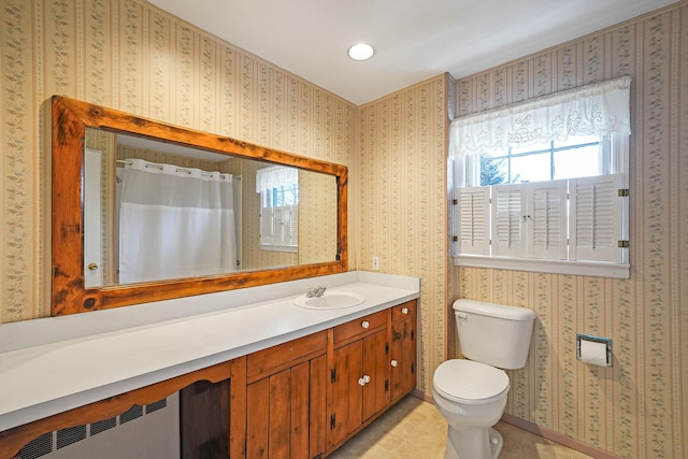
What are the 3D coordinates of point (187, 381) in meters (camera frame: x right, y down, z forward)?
(-0.56, 0.55, 1.08)

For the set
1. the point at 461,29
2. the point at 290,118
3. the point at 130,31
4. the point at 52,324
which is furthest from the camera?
the point at 290,118

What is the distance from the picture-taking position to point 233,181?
181 centimetres

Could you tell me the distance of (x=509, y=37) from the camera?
1.74 metres

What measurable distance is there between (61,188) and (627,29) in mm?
2844

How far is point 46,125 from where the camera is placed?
1208 millimetres

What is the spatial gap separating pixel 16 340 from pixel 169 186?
0.84m

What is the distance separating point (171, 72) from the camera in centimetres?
154

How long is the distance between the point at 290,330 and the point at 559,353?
64.4 inches

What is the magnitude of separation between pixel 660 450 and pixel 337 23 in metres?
2.78

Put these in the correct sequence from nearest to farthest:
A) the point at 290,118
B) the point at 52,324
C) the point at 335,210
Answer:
the point at 52,324 < the point at 290,118 < the point at 335,210

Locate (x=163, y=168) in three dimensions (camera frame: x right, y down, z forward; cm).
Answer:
(-93, -32, 154)

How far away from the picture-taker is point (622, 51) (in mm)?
1622

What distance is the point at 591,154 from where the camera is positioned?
1.74 m

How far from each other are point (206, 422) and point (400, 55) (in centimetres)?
227

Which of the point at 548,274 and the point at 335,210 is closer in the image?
the point at 548,274

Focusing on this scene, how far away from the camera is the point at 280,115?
2021 mm

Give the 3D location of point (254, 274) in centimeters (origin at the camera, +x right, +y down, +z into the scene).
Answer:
(-56, 28, 185)

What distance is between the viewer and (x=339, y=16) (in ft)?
5.13

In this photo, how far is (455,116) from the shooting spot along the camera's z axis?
222 centimetres

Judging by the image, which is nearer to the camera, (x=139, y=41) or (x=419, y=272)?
(x=139, y=41)

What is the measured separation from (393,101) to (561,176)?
4.29ft

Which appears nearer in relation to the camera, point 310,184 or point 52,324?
point 52,324
